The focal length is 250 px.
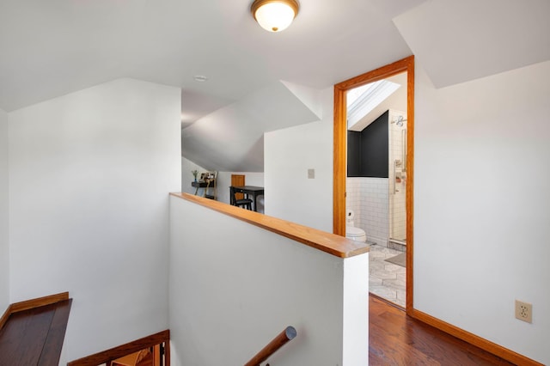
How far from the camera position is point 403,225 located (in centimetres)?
416

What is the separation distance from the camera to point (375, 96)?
149 inches

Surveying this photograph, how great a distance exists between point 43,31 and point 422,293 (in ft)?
10.2

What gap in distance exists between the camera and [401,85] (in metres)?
3.66

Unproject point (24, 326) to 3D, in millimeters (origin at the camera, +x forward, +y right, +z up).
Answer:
(2199, -2193, -1253)

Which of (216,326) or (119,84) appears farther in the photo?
(119,84)

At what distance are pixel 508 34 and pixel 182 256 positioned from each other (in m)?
3.02

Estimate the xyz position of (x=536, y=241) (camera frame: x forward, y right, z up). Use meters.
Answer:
(1.49, 1.56, -0.35)

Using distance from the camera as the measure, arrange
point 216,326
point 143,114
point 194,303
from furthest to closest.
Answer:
1. point 143,114
2. point 194,303
3. point 216,326

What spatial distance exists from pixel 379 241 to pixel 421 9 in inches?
137

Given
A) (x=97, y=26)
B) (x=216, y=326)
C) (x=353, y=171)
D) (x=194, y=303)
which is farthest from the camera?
(x=353, y=171)

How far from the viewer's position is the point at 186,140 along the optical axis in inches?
246

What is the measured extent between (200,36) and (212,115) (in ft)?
8.79

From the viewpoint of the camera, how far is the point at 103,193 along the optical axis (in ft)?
8.73

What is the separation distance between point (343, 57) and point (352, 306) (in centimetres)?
205

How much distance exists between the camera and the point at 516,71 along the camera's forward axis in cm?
154

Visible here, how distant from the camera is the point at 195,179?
7477 millimetres

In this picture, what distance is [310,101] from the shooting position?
2963 millimetres

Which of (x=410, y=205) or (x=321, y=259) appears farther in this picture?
(x=410, y=205)

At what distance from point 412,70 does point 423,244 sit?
1.43m

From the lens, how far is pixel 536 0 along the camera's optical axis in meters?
1.26

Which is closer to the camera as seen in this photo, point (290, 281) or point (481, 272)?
point (290, 281)

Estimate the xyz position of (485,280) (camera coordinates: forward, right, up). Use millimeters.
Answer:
(1697, 1420, -659)
